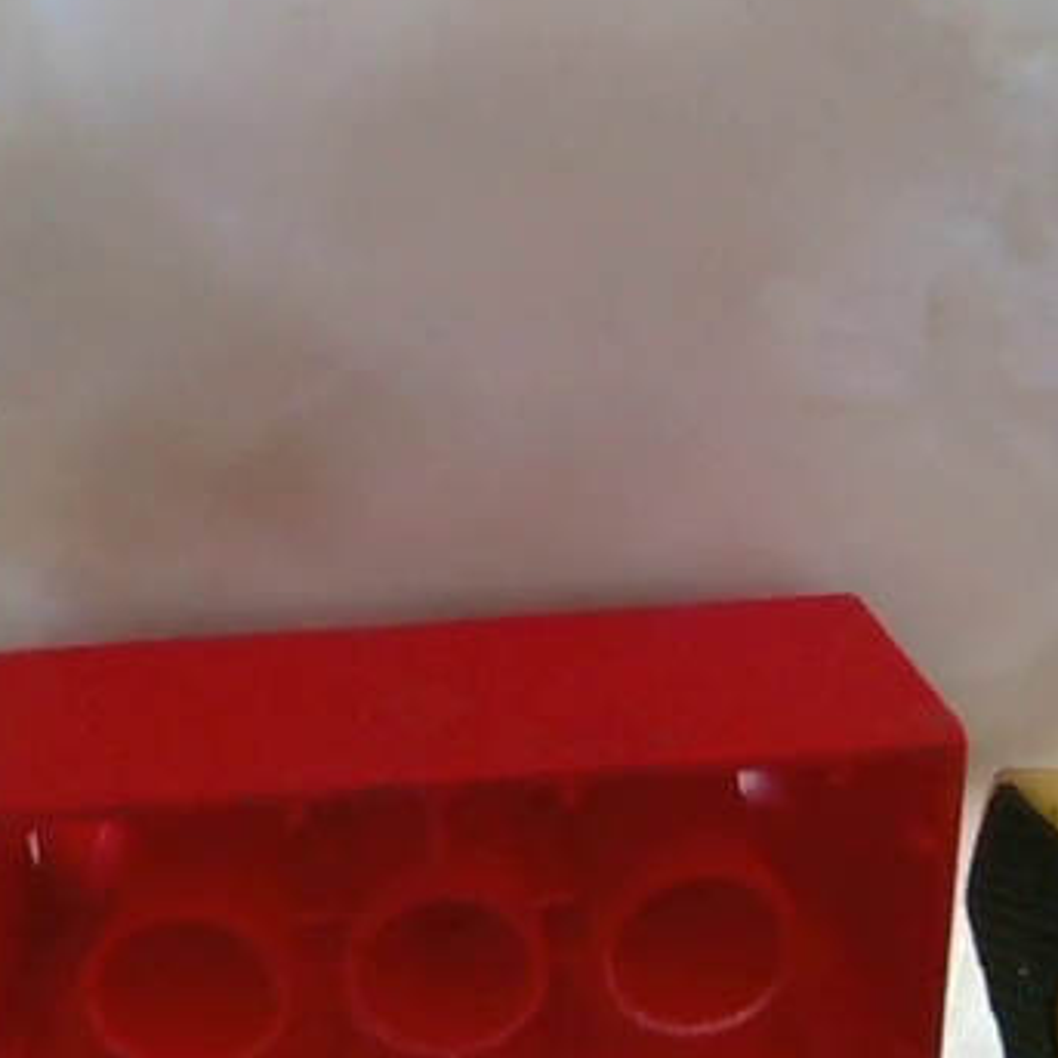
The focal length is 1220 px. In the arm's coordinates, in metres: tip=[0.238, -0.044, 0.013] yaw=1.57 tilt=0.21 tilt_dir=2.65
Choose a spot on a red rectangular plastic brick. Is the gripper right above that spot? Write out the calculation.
Red rectangular plastic brick: pixel (556, 862)
Going straight down, the gripper lands at: (489, 823)
Error right in the picture ≈ 0.003 m
Error up in the picture ≈ 0.009 m (as if seen from straight overhead; perspective puts the point's pixel below the landing spot)
Picture right, in the arm's axes = (cos(yaw), sin(yaw)) = (cos(1.57), sin(1.57)) = (0.001, 1.000)
Picture up, in the arm's axes = (-sin(yaw), cos(yaw)) = (-1.000, 0.001)
Move = error right * picture right + error up * picture up = 0.003 * (0.001, 1.000) + 0.009 * (-1.000, 0.001) = (-0.009, 0.003) m
Target = tip + move = (0.238, -0.044) + (-0.009, 0.003) = (0.229, -0.041) m
Length of the move = sqrt((-0.009)^2 + 0.003^2) = 0.009 m
Lined up (within 0.02 m)? 0.009 < 0.02, so yes
